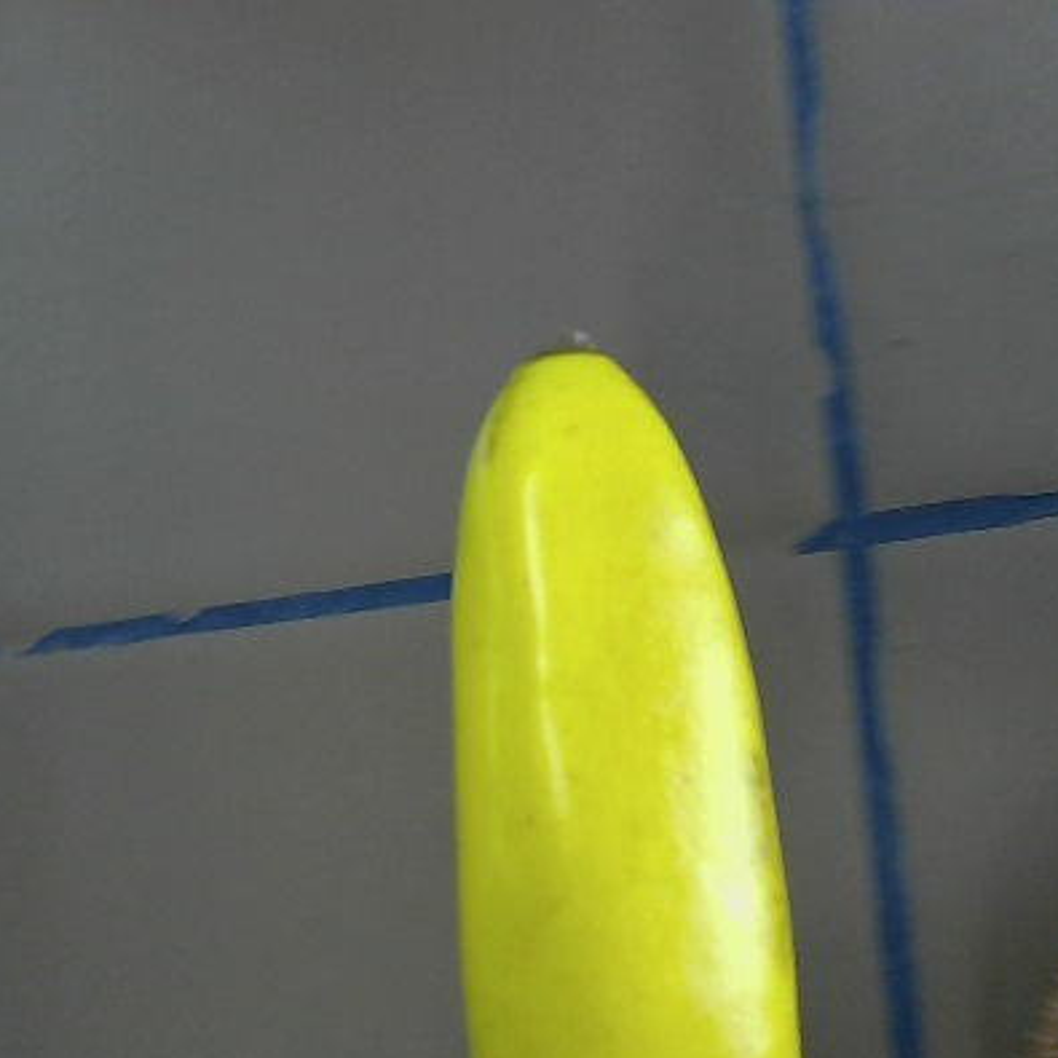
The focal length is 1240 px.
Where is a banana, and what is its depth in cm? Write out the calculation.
Location: (622, 877)
Edges: (460, 834), (772, 811)
Span in pixels = √((772 - 460)² + (834 - 811)²) = 313 px
True span ≈ 3.3 cm
Distance = focal length × true span / span in pixels = 1240 × 3.3 / 313 = 13.1 cm
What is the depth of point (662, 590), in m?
0.136
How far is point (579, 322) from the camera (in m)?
0.438
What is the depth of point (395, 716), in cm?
45.3
